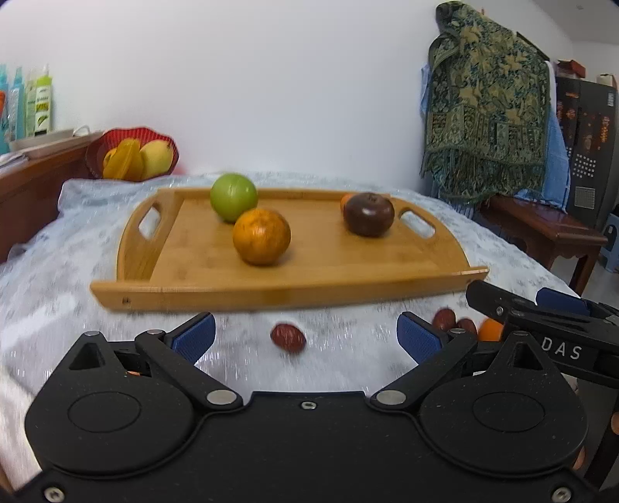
> Should a claim that the dark purple-brown round fruit at (368,212) takes up less space than the wrinkled red date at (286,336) be corrected?
yes
> If the wrinkled red date were used as a stand-in for the size of the dark purple-brown round fruit at (368,212), would that underestimate or overestimate the size of the dark purple-brown round fruit at (368,212)?
underestimate
> If the camera faces along -z, as in OpenGL, which would have the smaller z coordinate, the round green fruit at (233,191) or the wrinkled red date?
the round green fruit
> If the true camera distance of the dark purple-brown round fruit at (368,212) were mistakenly recorded as the distance of the wrinkled red date, would the recorded value for the wrinkled red date be too high or too low?
too high
> If something is placed just right of the dark purple-brown round fruit at (368,212) in the picture, is it on the side of the dark purple-brown round fruit at (368,212) that faces the round green fruit at (233,191)?
no
> Which side of the dark purple-brown round fruit at (368,212), right or left as the camera sees it, would you poke so that it slides farther from the round green fruit at (233,191)?
left
